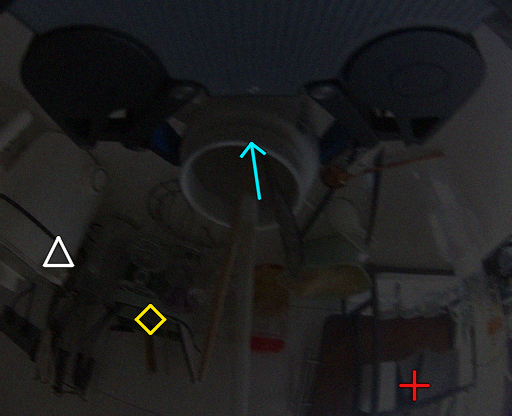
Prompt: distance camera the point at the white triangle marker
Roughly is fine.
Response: approximately 218 millimeters

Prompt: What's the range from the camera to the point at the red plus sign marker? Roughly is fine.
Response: approximately 275 millimeters

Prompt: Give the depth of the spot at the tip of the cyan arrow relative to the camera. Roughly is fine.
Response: approximately 85 millimeters

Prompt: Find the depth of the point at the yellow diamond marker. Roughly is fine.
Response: approximately 395 millimeters

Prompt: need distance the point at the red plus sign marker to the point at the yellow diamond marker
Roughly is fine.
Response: approximately 523 millimeters

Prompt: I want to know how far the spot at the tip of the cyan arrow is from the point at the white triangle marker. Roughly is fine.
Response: approximately 281 millimeters

